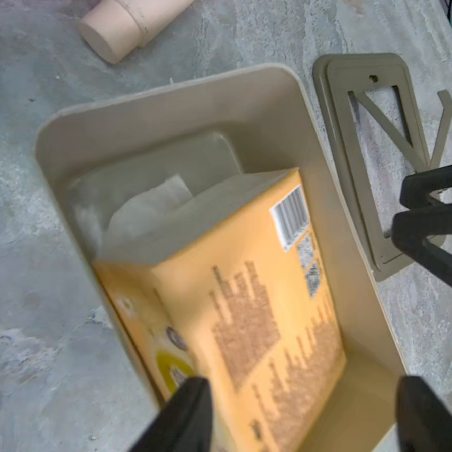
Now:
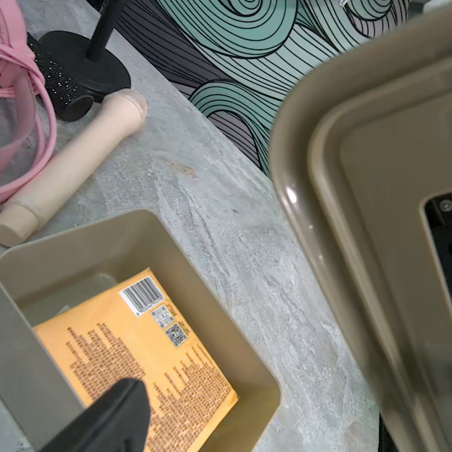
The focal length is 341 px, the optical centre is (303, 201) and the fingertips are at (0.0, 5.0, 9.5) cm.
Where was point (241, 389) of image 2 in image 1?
[351, 347]
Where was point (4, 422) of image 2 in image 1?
[77, 287]
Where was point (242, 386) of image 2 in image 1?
[353, 344]
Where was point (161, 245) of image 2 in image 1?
[301, 132]
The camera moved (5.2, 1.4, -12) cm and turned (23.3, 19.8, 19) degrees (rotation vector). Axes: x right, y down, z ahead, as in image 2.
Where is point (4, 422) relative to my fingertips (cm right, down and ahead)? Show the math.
In image 1: (77, 287)
Lens distortion: small
With the camera's turn undone = (77, 287) rotated by (-23.3, -19.8, -19) degrees = (-187, 733)
Shift in y = 733 - 422 = 311 px
Pixels from centre = 733 - 201 = 532 px
Depth = (focal length * move down - pixels from centre * move ahead) / shift = (341 * 1.4 - 532 * (-12)) / 311 = (477.4 - (-6384)) / 311 = 6861.4 / 311 = 22.1 cm
Right of the camera ~ -19.5 cm
Down from the camera ~ 13.5 cm
Offset = (right, down, depth) - fingertips = (-19.5, 13.5, 22.1) - (0.0, 5.0, 9.5) = (-19.5, 8.5, 12.6) cm
Between the fingers? no
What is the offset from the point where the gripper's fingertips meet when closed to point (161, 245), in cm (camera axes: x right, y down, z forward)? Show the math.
In image 1: (301, 132)
Lens distortion: small, but non-square pixels can throw off triangulation
Depth by eye ~ 28.7 cm
Right of the camera ~ -12.0 cm
Down from the camera ~ 3.5 cm
Offset = (right, down, depth) - fingertips = (-12.0, 3.5, 28.7) - (0.0, 5.0, 9.5) = (-12.0, -1.5, 19.2) cm
Between the fingers? no
